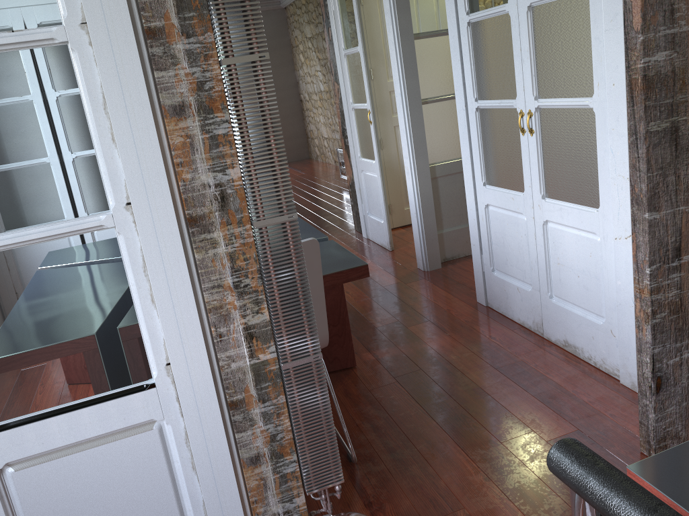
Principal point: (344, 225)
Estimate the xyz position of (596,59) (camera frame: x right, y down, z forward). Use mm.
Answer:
(946, -621, 2236)

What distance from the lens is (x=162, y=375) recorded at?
1531 millimetres

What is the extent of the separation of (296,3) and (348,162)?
577 cm

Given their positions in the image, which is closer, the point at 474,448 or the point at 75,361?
the point at 75,361

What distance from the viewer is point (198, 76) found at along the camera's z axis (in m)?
1.41

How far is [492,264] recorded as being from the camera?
333 centimetres

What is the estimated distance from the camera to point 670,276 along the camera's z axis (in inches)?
74.0

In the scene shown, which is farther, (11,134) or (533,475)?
(533,475)

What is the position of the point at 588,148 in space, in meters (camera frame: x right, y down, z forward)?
(0.98, -0.31, 2.41)

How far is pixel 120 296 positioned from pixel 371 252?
3.46 metres

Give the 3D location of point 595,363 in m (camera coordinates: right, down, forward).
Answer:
(1.11, 0.61, 2.64)

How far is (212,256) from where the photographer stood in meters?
1.49

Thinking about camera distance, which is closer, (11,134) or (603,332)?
(11,134)

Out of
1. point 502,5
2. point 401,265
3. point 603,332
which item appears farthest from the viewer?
point 401,265

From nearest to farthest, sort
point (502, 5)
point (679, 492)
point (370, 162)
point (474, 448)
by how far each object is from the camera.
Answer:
point (679, 492)
point (474, 448)
point (502, 5)
point (370, 162)

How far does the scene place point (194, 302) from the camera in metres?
1.51

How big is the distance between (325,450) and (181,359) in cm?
49

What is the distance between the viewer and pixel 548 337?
2940 mm

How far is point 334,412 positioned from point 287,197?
142cm

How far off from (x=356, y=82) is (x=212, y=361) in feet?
11.5

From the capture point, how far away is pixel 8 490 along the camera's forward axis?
1.48 m

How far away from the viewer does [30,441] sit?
1455mm

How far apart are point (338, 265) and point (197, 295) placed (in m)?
1.02
